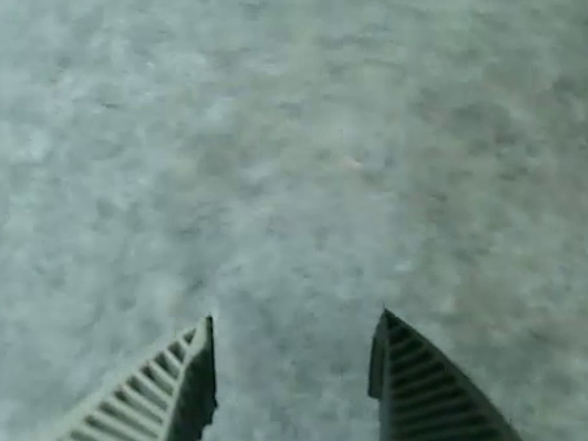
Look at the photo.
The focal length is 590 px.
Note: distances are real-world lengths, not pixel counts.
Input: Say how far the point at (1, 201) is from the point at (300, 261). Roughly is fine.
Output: 8 cm.
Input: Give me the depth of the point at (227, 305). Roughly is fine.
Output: 16 cm.
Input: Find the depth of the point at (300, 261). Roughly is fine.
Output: 16 cm.
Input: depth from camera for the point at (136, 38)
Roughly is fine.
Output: 17 cm.
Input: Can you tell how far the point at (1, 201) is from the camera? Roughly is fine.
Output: 16 cm.
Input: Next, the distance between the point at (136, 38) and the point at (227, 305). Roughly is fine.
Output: 8 cm.
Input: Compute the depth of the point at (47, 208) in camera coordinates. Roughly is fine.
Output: 16 cm.
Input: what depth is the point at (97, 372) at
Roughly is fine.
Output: 15 cm.
